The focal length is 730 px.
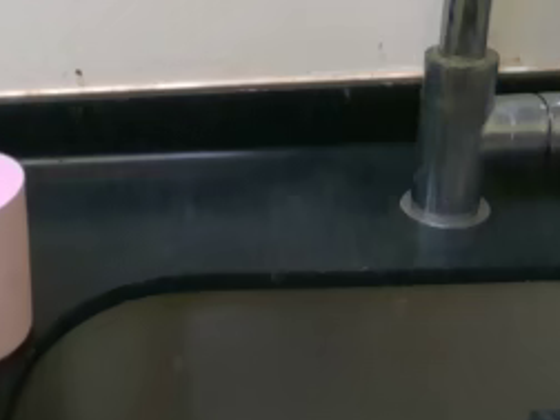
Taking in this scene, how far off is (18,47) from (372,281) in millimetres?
275

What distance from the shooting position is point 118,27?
467mm

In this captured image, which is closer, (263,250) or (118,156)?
(263,250)

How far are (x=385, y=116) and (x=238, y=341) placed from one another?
190mm

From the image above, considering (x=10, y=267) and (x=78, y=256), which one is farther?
(x=78, y=256)

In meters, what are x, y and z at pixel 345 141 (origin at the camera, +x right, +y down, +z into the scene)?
(0.042, -0.047, 0.505)

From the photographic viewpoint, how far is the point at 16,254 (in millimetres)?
309

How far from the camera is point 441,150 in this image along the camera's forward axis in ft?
1.350

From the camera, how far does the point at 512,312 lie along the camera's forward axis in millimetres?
406

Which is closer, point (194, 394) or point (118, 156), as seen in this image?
point (194, 394)

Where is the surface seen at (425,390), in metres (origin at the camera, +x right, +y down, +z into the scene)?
(0.078, 0.099, 0.424)

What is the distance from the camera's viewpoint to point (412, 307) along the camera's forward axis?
1.311 ft

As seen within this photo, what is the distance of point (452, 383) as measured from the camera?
424 millimetres

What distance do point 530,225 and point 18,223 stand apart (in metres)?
0.280

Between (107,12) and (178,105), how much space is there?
0.254 feet

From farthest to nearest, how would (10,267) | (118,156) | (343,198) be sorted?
(118,156) > (343,198) > (10,267)

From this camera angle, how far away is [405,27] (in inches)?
19.21

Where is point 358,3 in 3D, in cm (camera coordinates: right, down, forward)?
(4.9, -13.3, 47.7)

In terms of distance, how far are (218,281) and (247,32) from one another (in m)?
0.178

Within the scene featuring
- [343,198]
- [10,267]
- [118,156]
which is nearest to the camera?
[10,267]

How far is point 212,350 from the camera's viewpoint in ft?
1.308

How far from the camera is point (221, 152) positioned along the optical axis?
0.501 m

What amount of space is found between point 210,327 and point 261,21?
205 mm
